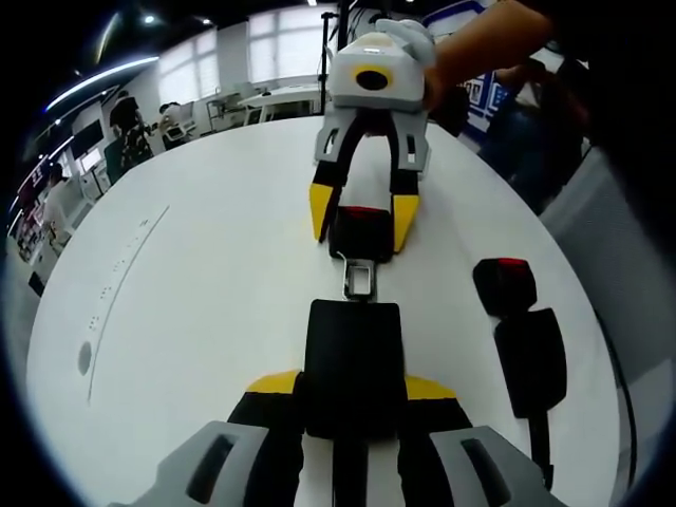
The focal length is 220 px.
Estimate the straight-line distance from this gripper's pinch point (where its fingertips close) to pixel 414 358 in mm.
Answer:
42

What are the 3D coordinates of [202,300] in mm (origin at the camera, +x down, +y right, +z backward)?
(24, -121, -155)

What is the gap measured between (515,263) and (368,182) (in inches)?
7.69

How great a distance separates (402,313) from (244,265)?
13.5 cm

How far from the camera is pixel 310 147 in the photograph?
0.349 meters

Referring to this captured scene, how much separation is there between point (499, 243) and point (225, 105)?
417.6 centimetres

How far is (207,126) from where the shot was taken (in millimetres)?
2620

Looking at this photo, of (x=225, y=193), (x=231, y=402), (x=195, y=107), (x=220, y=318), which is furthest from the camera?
(x=195, y=107)

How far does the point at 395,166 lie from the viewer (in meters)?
0.168

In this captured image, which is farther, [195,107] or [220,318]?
[195,107]

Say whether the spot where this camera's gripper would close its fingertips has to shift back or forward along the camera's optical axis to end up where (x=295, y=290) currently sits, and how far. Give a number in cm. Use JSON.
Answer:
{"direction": "forward", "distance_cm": 4.9}

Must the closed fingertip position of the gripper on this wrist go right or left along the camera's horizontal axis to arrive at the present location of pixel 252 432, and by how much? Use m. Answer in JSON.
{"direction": "left", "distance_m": 0.036}

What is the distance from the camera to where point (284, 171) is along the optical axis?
0.944ft

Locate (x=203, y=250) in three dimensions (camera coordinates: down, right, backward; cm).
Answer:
(-2.1, -14.6, -19.0)

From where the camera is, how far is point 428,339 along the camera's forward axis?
5.53 inches

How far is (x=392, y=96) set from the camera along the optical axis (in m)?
0.135

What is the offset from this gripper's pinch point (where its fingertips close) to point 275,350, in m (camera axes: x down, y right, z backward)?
(-0.007, -0.052, -0.019)

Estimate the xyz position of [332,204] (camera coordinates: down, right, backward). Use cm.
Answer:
(-5.6, -1.4, -18.3)

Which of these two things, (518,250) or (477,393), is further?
(518,250)

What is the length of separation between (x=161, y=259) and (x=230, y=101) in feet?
13.048

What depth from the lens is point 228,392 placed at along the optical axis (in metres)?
0.114

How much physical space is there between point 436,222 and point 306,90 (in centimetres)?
170.6

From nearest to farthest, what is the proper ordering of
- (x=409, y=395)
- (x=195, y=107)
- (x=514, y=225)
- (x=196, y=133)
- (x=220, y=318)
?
(x=409, y=395), (x=220, y=318), (x=514, y=225), (x=195, y=107), (x=196, y=133)

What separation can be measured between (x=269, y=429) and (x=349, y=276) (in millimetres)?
119

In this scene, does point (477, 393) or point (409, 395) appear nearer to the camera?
point (409, 395)

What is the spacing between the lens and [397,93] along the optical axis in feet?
0.434

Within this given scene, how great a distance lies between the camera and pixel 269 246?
19.3 centimetres
